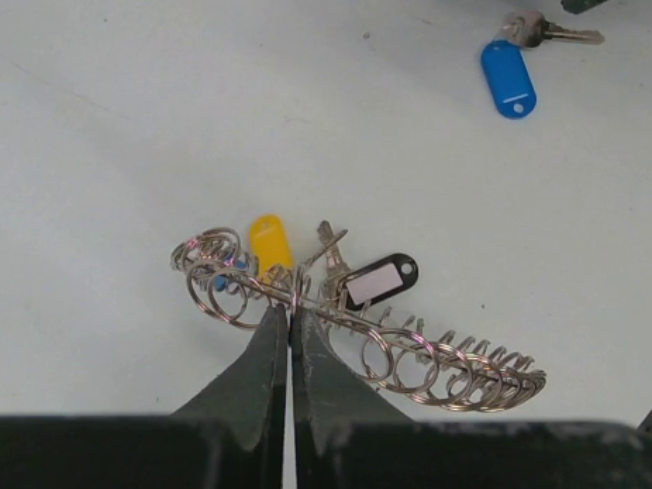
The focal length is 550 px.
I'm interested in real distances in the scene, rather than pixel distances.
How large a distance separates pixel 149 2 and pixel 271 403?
357 millimetres

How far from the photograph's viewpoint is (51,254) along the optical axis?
34.9cm

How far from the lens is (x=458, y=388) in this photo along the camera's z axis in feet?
1.03

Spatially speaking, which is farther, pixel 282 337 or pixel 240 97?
pixel 240 97

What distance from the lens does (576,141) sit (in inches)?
12.32

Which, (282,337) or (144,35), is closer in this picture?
(282,337)

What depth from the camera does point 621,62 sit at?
316mm

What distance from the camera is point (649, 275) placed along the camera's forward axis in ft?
0.97

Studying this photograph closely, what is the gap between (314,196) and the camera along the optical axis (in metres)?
0.33

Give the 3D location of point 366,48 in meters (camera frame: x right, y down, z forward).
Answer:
(0.024, -0.119, 0.340)

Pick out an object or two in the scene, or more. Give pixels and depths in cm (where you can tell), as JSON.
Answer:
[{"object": "black-tagged key", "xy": [380, 281], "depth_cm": 31.4}, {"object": "keyring", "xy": [447, 365]}, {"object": "yellow-tagged key", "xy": [271, 244], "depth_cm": 31.4}]

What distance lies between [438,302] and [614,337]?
0.09 m

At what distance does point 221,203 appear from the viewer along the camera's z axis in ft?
1.11

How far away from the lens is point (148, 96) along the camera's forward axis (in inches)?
14.06

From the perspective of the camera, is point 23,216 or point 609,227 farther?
point 23,216

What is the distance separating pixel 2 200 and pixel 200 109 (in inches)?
5.97

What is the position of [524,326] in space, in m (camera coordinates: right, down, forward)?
(0.107, 0.044, 0.301)

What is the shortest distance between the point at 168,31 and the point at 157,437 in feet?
1.23
